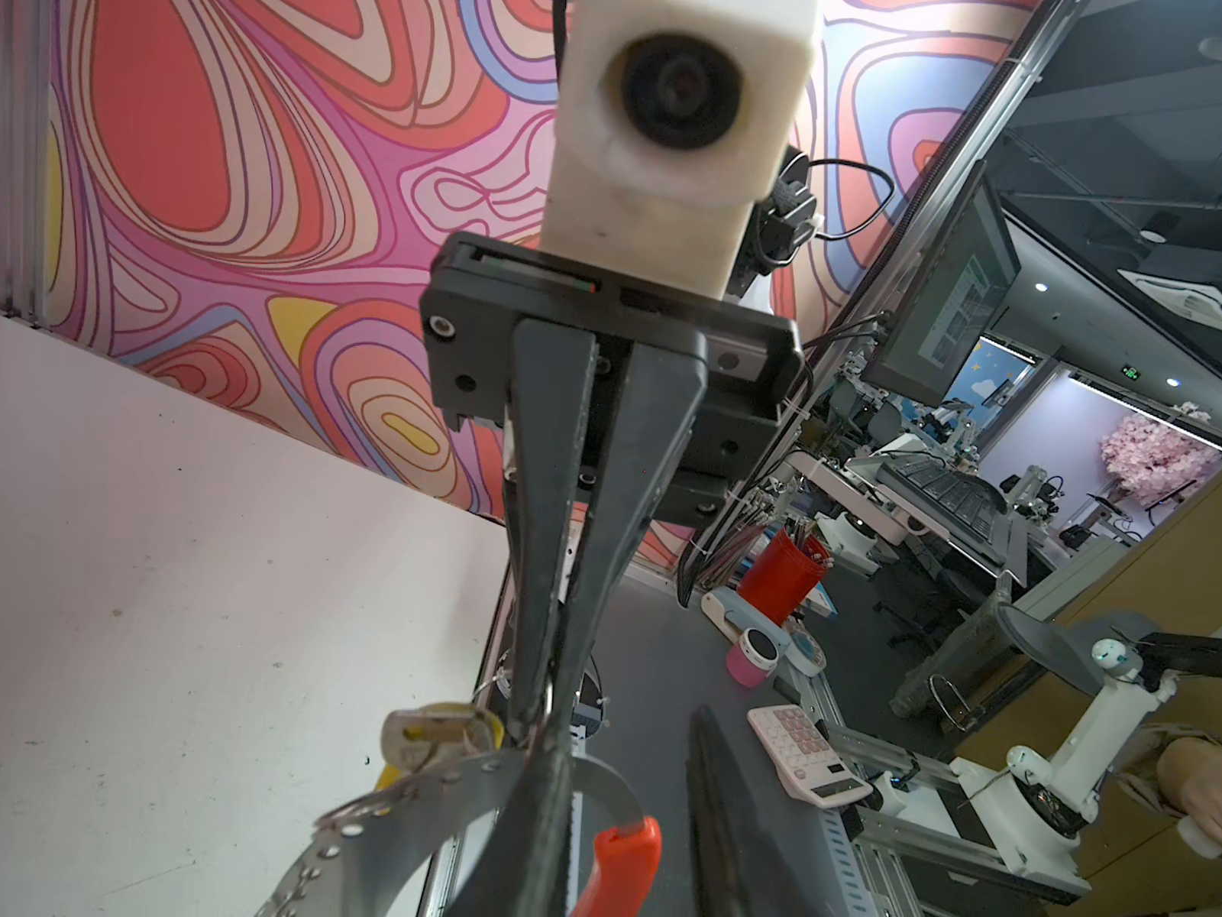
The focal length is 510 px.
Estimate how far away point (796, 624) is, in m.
0.973
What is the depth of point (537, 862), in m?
0.067
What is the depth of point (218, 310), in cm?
71.4
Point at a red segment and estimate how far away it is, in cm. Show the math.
Location: (156, 109)
Endpoints: (96, 126), (214, 103)
Apparent size = sqrt((214 - 96)^2 + (126 - 103)^2) = 120 px
Actual size: about 15.0 cm
Depth = focal length * actual size / apparent size = 510 * 15.0 / 120 = 63.8 cm
